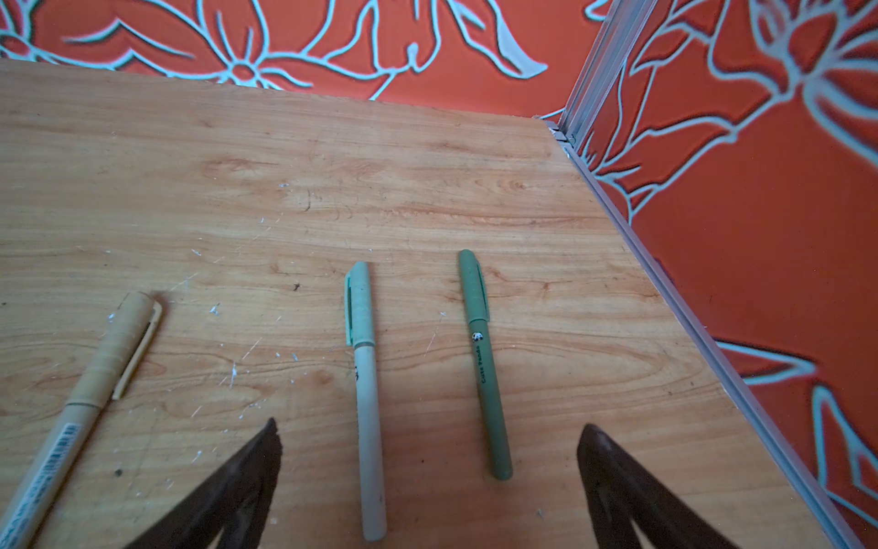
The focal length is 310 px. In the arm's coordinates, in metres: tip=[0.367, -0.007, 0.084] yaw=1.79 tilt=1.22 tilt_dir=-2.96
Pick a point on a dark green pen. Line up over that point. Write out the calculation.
Dark green pen: pixel (490, 394)
Spot straight below the gripper: (407, 487)
Error right in the image ≈ 0.044 m
Error up in the image ≈ 0.040 m
Image right, in the arm's axes = (cos(yaw), sin(yaw)) = (cos(1.79), sin(1.79)) = (-0.217, 0.976)
Image up, in the arm's axes = (-sin(yaw), cos(yaw)) = (-0.976, -0.217)
Move = error right * image right + error up * image up = 0.044 * (-0.217, 0.976) + 0.040 * (-0.976, -0.217) = (-0.049, 0.034) m
Goal = tip + move = (0.367, -0.007) + (-0.049, 0.034) = (0.318, 0.027) m
Distance to move = sqrt((-0.049)^2 + 0.034^2) = 0.060 m
Lined up already (within 0.02 m)? 0.060 >= 0.02, so no
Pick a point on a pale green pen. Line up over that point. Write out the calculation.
Pale green pen: pixel (369, 428)
Spot straight below the gripper: (407, 487)
Error right in the image ≈ -0.021 m
Error up in the image ≈ 0.021 m
Image right, in the arm's axes = (cos(yaw), sin(yaw)) = (cos(1.79), sin(1.79)) = (-0.217, 0.976)
Image up, in the arm's axes = (-sin(yaw), cos(yaw)) = (-0.976, -0.217)
Move = error right * image right + error up * image up = -0.021 * (-0.217, 0.976) + 0.021 * (-0.976, -0.217) = (-0.016, -0.025) m
Goal = tip + move = (0.367, -0.007) + (-0.016, -0.025) = (0.351, -0.032) m
Distance to move = sqrt((-0.016)^2 + (-0.025)^2) = 0.030 m
Lined up already (within 0.02 m)? 0.030 >= 0.02, so no
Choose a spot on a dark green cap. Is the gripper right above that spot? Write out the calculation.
Dark green cap: pixel (472, 284)
Spot straight below the gripper: (407, 487)
Error right in the image ≈ 0.040 m
Error up in the image ≈ 0.111 m
Image right, in the arm's axes = (cos(yaw), sin(yaw)) = (cos(1.79), sin(1.79)) = (-0.217, 0.976)
Image up, in the arm's axes = (-sin(yaw), cos(yaw)) = (-0.976, -0.217)
Move = error right * image right + error up * image up = 0.040 * (-0.217, 0.976) + 0.111 * (-0.976, -0.217) = (-0.117, 0.015) m
Goal = tip + move = (0.367, -0.007) + (-0.117, 0.015) = (0.250, 0.008) m
Distance to move = sqrt((-0.117)^2 + 0.015^2) = 0.118 m
Lined up (within 0.02 m)? 0.118 >= 0.02, so no
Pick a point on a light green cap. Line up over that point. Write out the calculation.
Light green cap: pixel (357, 305)
Spot straight below the gripper: (407, 487)
Error right in the image ≈ -0.036 m
Error up in the image ≈ 0.086 m
Image right, in the arm's axes = (cos(yaw), sin(yaw)) = (cos(1.79), sin(1.79)) = (-0.217, 0.976)
Image up, in the arm's axes = (-sin(yaw), cos(yaw)) = (-0.976, -0.217)
Move = error right * image right + error up * image up = -0.036 * (-0.217, 0.976) + 0.086 * (-0.976, -0.217) = (-0.076, -0.054) m
Goal = tip + move = (0.367, -0.007) + (-0.076, -0.054) = (0.291, -0.061) m
Distance to move = sqrt((-0.076)^2 + (-0.054)^2) = 0.093 m
Lined up already (within 0.02 m)? 0.093 >= 0.02, so no
